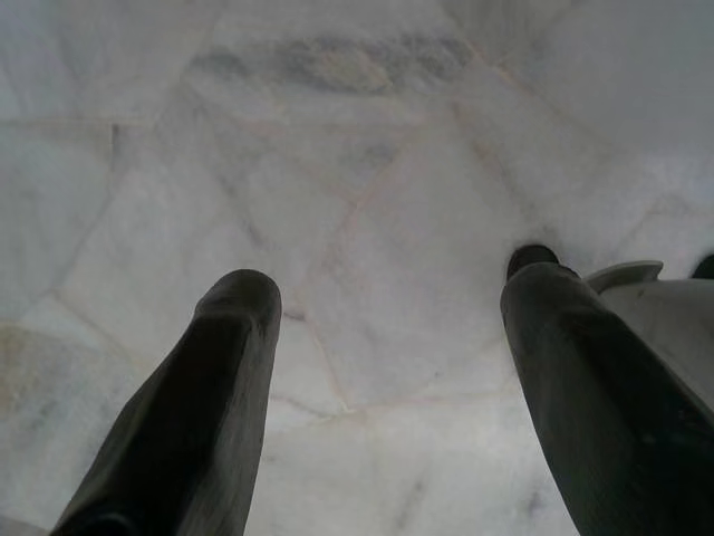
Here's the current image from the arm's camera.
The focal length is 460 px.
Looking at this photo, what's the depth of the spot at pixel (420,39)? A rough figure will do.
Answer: 58 cm.
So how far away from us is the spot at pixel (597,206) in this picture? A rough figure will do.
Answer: 57 cm.
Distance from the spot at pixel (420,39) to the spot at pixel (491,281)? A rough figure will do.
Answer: 32 cm.
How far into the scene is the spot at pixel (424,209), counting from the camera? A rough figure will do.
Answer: 60 cm.
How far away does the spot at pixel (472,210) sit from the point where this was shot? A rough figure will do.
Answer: 59 cm.
